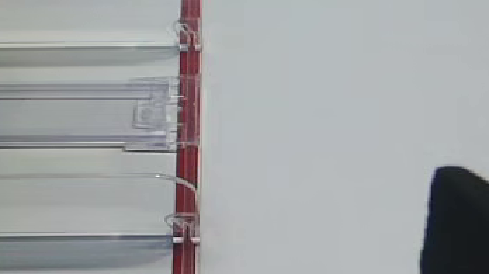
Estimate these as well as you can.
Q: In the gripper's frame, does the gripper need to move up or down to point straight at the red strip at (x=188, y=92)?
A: Down
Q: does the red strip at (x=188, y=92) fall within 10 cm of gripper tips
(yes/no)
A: No
